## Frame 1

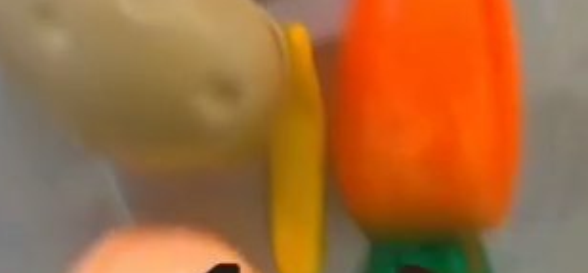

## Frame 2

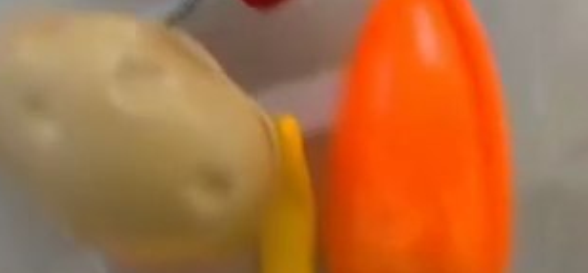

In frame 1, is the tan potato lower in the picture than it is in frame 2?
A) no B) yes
A
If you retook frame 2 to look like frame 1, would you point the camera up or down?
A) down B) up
A
